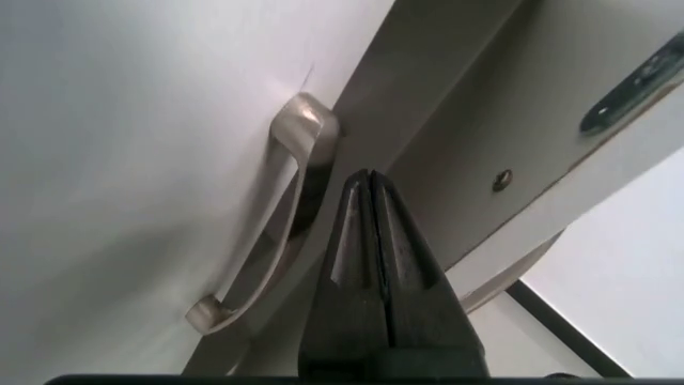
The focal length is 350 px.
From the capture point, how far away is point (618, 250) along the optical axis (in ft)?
2.87

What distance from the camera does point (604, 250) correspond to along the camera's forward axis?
0.89 metres

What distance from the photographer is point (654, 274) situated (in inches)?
33.00

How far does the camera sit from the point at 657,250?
2.752ft

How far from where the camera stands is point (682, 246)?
82.8cm

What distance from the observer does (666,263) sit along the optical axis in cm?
83.3
